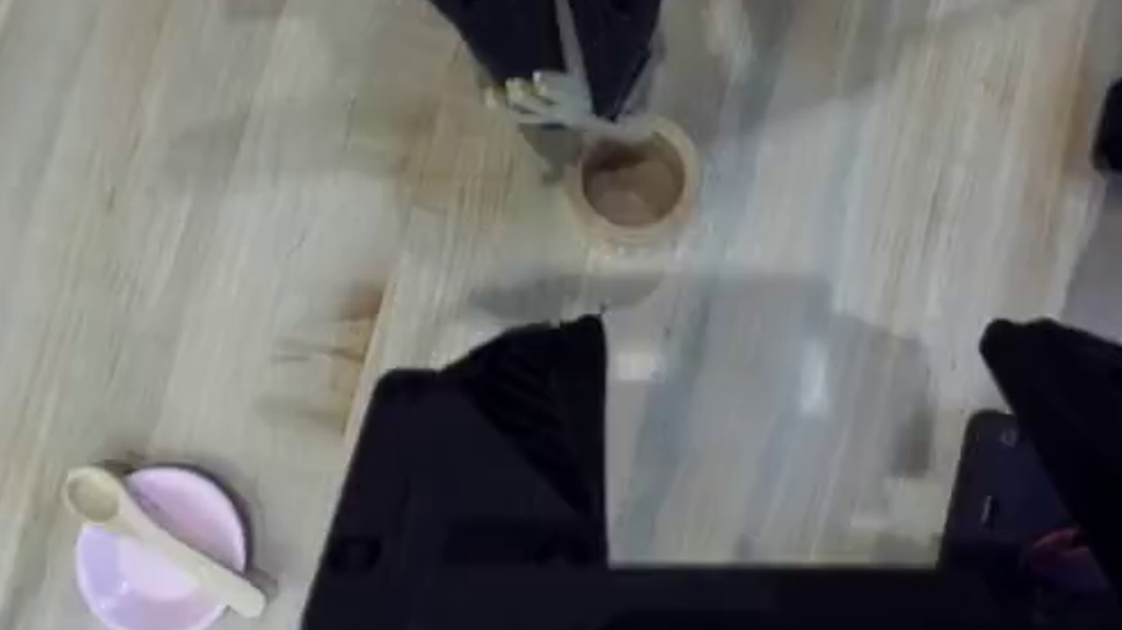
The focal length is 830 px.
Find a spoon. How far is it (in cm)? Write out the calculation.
Pixel: (96, 494)
Edges: (69, 473), (251, 618)
Span in the image = √((251 − 69)² + (618 − 473)²) = 233 px
Real span ≈ 10.7 cm
Depth = focal length × real span / span in the image = 830 × 10.7 / 233 = 38.1 cm
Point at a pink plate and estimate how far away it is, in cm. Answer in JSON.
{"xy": [146, 599], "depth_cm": 38.5}
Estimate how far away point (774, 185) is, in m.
0.404
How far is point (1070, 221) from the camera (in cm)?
39.9
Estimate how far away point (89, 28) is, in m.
0.419
